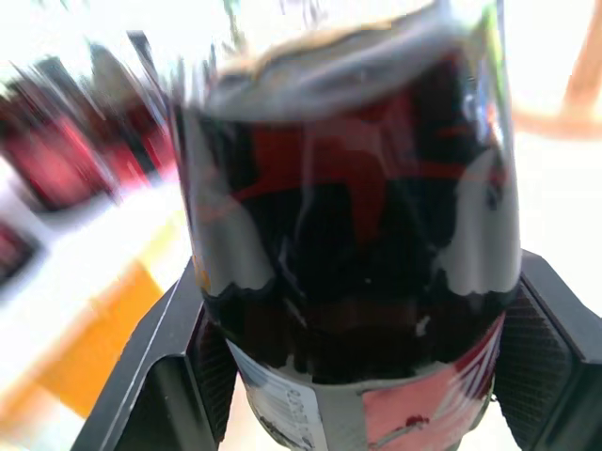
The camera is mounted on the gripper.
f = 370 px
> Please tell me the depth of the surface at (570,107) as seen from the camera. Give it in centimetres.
31 centimetres.
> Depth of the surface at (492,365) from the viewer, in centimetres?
6 centimetres.
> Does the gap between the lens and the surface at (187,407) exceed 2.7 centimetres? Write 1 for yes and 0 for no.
1
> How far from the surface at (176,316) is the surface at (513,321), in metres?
0.06 metres.
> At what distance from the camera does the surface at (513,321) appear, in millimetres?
65 millimetres.
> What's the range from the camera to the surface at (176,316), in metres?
0.06 metres.
